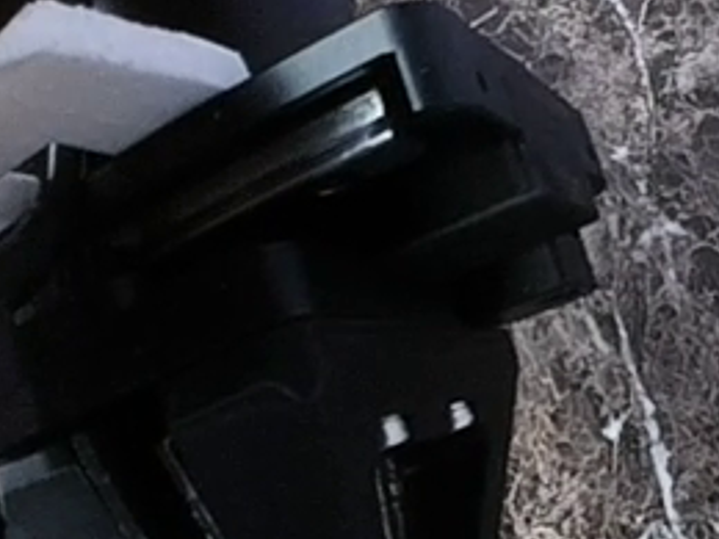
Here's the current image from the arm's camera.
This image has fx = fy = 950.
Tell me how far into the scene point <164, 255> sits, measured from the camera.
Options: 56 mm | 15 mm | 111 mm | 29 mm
111 mm
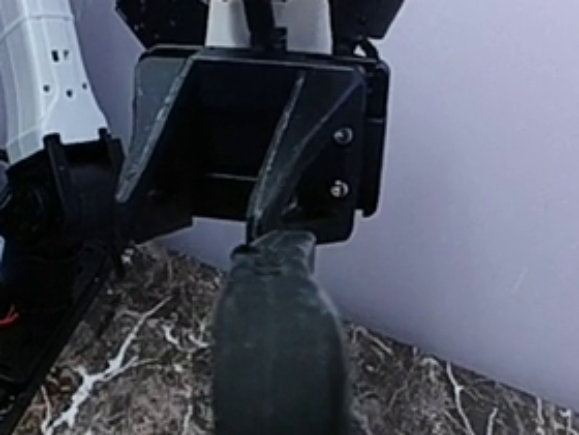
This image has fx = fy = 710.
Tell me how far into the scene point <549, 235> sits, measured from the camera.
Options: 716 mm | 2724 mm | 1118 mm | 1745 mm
716 mm
